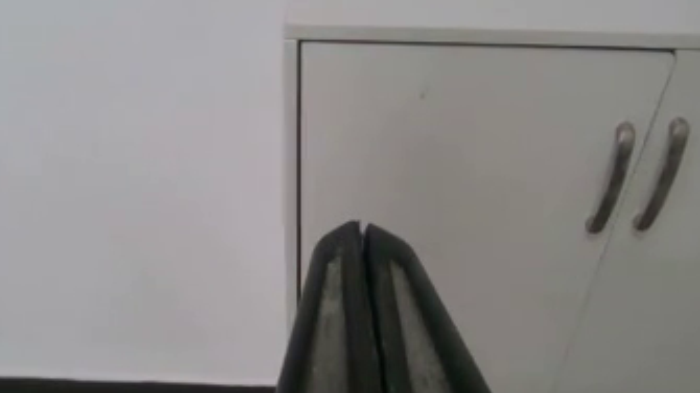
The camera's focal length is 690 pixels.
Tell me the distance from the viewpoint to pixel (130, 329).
99 centimeters
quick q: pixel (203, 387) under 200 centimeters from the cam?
yes
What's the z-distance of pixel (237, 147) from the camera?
82 centimeters
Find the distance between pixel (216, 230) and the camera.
89 centimeters
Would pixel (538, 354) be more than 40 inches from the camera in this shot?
no
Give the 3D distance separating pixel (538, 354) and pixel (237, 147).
41 centimeters
